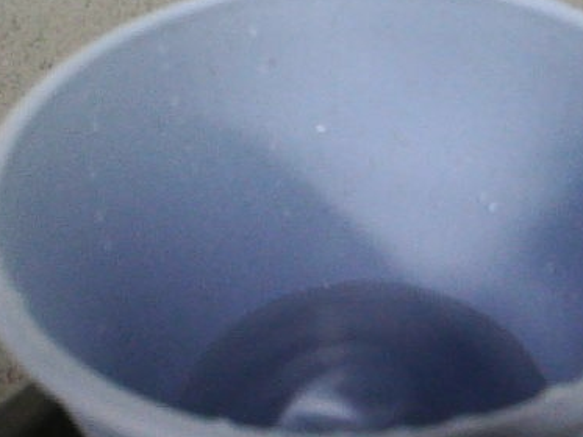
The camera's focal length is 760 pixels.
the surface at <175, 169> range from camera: 11.4 cm
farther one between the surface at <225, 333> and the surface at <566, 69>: the surface at <225, 333>
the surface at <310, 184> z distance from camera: 12.9 cm
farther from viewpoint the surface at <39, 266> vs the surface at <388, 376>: the surface at <388, 376>
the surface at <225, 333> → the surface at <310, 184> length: 3.0 cm
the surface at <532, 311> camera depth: 12.4 cm
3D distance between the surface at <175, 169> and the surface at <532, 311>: 6.2 cm
